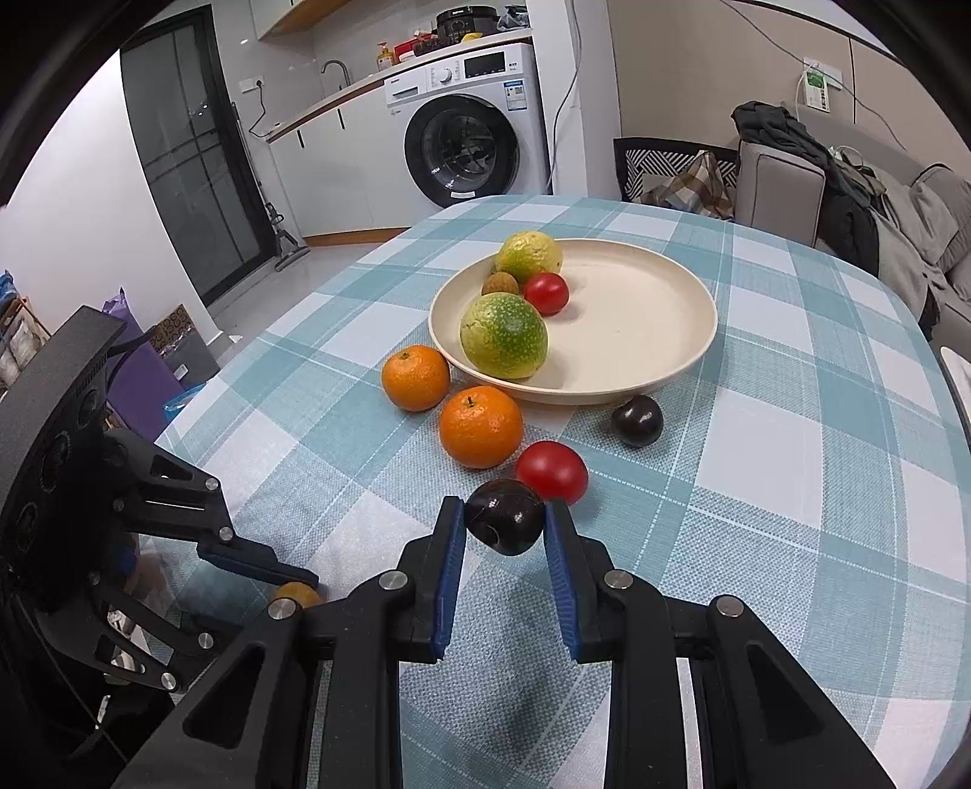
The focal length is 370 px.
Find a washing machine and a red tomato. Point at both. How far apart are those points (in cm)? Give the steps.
Washing machine: at (466, 116), depth ≈ 95.7 cm
Red tomato: at (547, 467), depth ≈ 15.3 cm
Offset in the image plane ≈ 107.2 cm
Depth offset = 95.7 - 15.3 = 80.4 cm
Distance = √(offset in the image plane² + depth offset²) = √(107.2² + 80.4²) = 134.0 cm
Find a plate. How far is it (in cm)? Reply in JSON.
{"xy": [638, 318], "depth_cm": 24.7}
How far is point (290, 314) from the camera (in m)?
0.361
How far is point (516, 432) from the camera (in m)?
0.175
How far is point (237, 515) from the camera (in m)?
0.189
